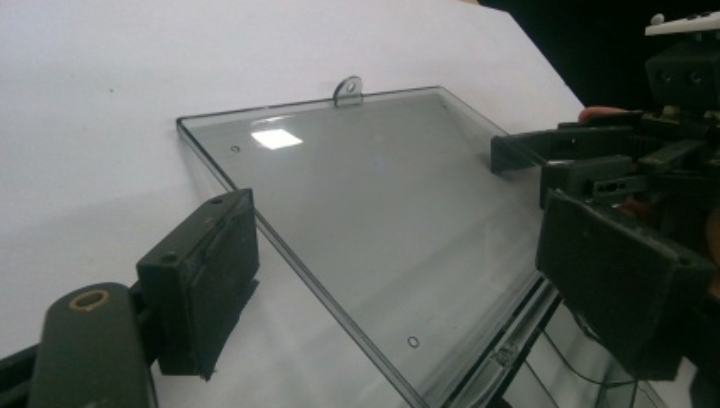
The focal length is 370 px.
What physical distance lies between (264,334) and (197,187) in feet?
0.181

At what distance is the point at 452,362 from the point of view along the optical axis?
0.148 meters

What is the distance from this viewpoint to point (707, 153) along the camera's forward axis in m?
0.181

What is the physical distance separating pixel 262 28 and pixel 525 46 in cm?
38.7

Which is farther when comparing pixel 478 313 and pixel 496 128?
pixel 496 128

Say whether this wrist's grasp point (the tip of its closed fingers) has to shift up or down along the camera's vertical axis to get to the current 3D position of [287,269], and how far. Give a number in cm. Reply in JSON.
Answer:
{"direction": "down", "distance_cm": 2.1}

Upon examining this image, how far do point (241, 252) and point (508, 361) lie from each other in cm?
7.8

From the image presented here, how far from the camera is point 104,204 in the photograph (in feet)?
0.359

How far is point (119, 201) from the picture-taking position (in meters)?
0.112

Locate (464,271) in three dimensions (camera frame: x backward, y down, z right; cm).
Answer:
(-18.1, 3.3, 5.1)

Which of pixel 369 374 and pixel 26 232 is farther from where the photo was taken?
pixel 369 374

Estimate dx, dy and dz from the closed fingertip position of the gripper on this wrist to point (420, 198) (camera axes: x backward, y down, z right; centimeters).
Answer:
(-8.1, -0.5, 2.2)

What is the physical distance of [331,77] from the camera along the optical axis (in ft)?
0.676

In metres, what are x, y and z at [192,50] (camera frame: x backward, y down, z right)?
(-0.160, -0.067, -0.073)

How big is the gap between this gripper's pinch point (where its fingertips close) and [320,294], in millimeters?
45

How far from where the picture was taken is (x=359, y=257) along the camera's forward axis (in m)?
0.151

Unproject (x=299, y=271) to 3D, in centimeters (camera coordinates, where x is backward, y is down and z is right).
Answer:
(-13.3, 2.4, -2.2)

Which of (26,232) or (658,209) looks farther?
(658,209)

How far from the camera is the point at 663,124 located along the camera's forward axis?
207mm

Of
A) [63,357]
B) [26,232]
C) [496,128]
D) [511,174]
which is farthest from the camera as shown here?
[496,128]

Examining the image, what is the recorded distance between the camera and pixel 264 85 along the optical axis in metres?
0.173

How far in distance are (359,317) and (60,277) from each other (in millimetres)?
91

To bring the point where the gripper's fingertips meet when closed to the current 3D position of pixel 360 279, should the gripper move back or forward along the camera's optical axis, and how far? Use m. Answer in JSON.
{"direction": "forward", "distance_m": 0.034}

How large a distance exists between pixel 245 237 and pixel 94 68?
0.311 ft

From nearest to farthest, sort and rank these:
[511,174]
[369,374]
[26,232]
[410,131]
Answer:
[26,232]
[369,374]
[410,131]
[511,174]

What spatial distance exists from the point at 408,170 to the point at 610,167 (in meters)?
0.097

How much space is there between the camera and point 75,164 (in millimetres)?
111
